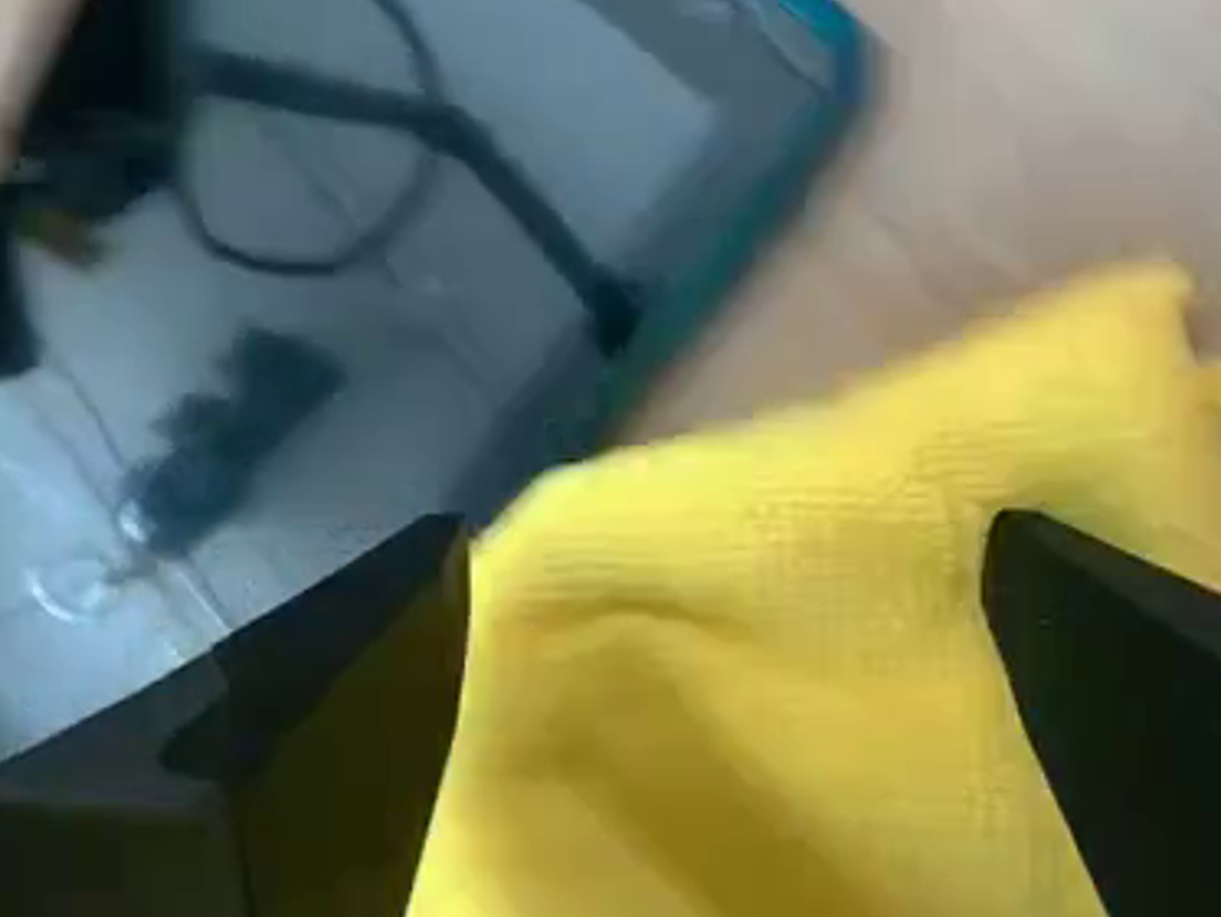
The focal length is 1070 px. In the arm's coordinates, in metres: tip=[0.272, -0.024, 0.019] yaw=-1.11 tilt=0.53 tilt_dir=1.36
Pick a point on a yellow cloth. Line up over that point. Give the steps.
Yellow cloth: pixel (747, 794)
Going straight down, the gripper lands at: (769, 557)
Error right in the picture ≈ -0.003 m
Error up in the picture ≈ -0.029 m
Picture right, in the arm's axes = (cos(yaw), sin(yaw)) = (cos(-1.11), sin(-1.11)) = (0.445, -0.896)
Picture up, in the arm's axes = (-sin(yaw), cos(yaw)) = (0.896, 0.445)
Move = error right × picture right + error up × picture up = -0.003 × (0.445, -0.896) + (-0.029) × (0.896, 0.445) = (-0.027, -0.010) m
New position = tip + move = (0.272, -0.024) + (-0.027, -0.010) = (0.245, -0.034) m
Distance to move = √((-0.027)² + (-0.010)²) = 0.029 m
Lined up before the move (within 0.02 m)? 0.029 ≥ 0.02, so no
